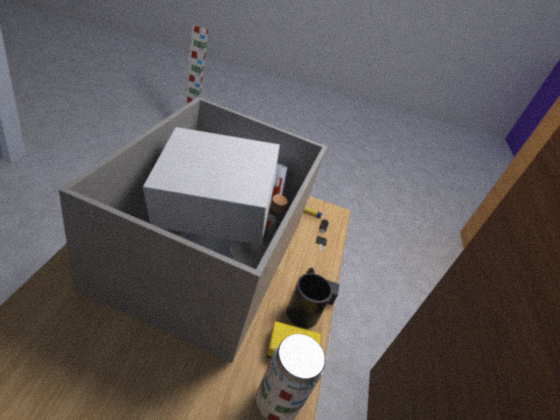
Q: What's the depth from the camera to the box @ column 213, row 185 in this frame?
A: 63.1 centimeters.
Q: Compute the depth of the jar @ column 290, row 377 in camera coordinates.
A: Estimated at 49.7 centimeters.
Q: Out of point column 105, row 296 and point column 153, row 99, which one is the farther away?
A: Point column 153, row 99 is further.
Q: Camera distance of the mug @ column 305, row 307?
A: 68.0 centimeters.
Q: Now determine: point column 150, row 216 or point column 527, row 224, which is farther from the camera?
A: Farther: point column 527, row 224
